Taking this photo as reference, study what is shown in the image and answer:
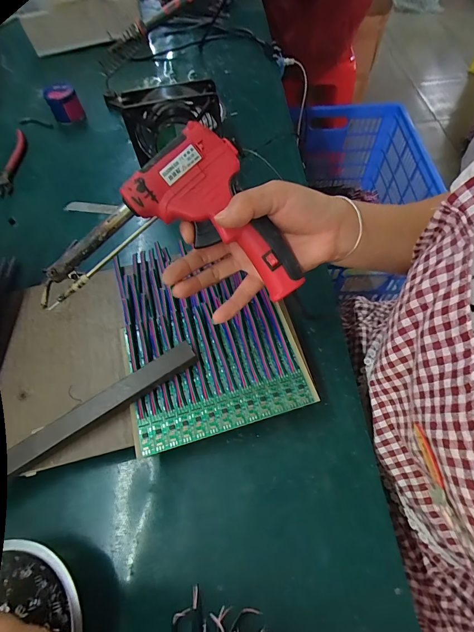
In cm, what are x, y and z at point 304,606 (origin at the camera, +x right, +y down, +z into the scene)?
(5.1, 22.1, 25.4)

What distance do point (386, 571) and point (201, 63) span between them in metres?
0.825

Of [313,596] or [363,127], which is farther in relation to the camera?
[363,127]

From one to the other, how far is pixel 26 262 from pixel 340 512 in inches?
18.22

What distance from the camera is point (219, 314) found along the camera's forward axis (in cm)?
28.1

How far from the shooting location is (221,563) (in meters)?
0.272

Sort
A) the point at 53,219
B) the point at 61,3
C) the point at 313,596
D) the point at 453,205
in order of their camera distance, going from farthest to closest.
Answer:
the point at 61,3
the point at 53,219
the point at 313,596
the point at 453,205

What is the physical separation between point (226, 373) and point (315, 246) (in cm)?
14.0

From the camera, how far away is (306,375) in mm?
310

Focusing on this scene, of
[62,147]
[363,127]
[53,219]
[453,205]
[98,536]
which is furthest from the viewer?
[363,127]

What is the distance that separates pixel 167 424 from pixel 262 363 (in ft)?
0.337

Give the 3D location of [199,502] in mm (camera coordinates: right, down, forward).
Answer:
(-32, 164, 293)

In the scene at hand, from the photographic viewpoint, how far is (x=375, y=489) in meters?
0.289

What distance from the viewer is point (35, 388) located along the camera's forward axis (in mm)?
320

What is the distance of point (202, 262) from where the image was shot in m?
0.296

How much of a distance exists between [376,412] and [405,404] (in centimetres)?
3.4

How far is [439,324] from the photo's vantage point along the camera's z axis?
0.218 meters

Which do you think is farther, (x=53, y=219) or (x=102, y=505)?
(x=53, y=219)

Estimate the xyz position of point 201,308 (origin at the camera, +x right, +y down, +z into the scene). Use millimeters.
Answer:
(-37, -8, 347)

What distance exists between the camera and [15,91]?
0.659 m

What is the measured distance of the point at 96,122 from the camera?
0.597 meters

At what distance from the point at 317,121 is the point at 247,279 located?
104.1cm

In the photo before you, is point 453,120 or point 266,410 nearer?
point 266,410
